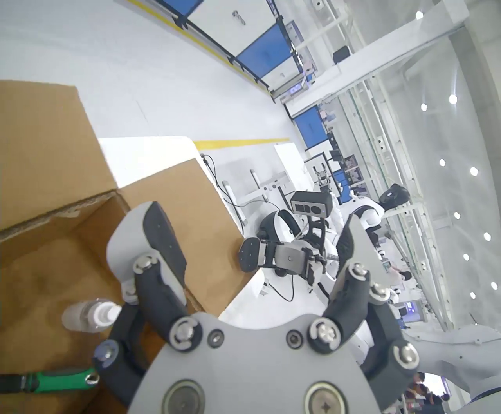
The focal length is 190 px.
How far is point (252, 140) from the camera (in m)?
2.96
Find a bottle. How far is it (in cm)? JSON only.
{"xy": [90, 313], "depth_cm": 19.8}
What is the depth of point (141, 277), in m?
0.07
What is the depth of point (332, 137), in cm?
585.6
